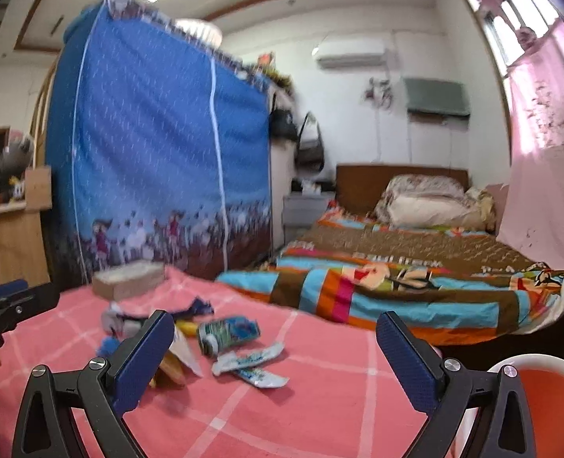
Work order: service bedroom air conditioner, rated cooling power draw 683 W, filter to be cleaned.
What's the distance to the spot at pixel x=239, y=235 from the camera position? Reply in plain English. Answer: The depth is 1.47 m.
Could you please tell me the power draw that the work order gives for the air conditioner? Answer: 683 W
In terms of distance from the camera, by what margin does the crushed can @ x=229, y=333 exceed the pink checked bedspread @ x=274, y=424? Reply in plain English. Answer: Something like 0.10 m.
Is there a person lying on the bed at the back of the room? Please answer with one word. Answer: No
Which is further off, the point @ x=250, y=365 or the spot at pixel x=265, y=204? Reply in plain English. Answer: The spot at pixel x=265, y=204 is farther.
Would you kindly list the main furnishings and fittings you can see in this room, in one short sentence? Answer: There is a bed with pillows, a blue fabric cover, a wall-mounted air conditioner and a pink curtain.
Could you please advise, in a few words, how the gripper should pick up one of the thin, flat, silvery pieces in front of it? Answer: Pinch it gently by an edge.
